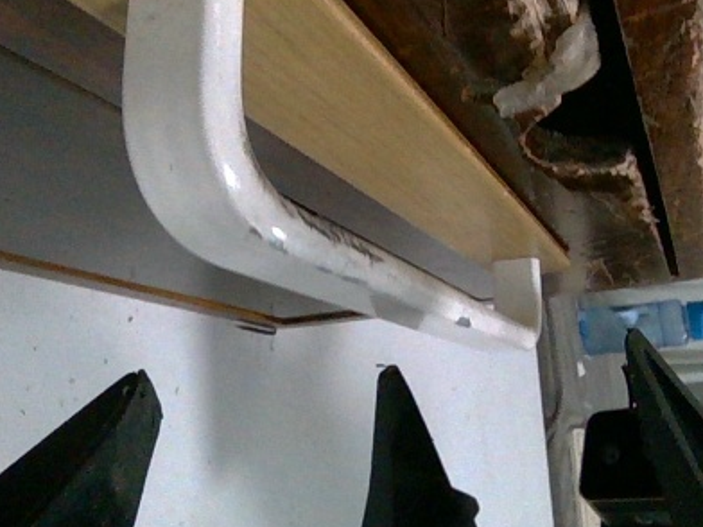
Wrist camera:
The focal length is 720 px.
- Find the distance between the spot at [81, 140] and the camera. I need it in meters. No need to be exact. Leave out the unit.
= 0.13
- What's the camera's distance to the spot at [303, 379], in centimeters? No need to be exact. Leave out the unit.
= 38
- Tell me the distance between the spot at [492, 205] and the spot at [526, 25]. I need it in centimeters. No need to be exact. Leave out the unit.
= 7
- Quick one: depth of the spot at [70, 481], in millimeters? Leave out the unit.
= 81
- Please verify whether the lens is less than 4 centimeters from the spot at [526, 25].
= No.
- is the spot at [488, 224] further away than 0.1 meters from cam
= Yes.
